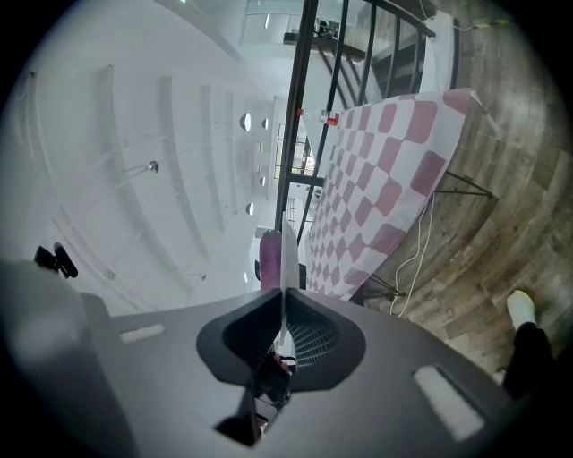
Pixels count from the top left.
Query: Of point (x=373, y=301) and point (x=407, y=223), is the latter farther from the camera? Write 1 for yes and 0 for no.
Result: 0
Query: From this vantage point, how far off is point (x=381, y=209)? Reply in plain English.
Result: Close to 11.9 in.
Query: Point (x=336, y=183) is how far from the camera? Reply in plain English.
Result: The depth is 25.2 in.
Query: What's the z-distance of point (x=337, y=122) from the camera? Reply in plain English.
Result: Around 21.6 in.
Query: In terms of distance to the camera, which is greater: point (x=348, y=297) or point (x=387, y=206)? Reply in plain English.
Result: It would be point (x=348, y=297).
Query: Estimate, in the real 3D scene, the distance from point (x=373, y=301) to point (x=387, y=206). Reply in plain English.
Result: 52.8 in or so.
